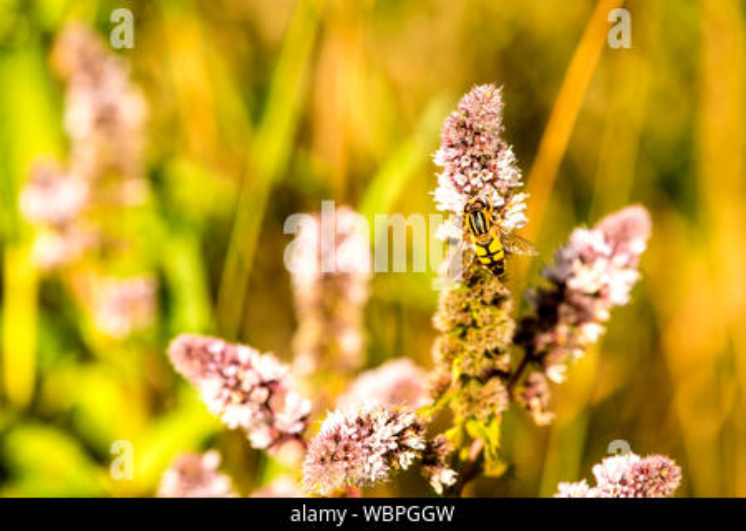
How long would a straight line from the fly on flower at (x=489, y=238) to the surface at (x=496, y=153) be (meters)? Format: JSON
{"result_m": 0.015}
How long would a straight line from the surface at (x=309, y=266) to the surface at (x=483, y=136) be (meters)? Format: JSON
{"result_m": 0.078}
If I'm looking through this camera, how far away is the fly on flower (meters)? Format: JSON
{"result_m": 0.161}
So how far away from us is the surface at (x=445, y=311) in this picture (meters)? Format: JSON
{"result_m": 0.164}
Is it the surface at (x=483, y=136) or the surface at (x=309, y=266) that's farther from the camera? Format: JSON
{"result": "surface at (x=309, y=266)"}
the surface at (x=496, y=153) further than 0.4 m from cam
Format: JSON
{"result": false}
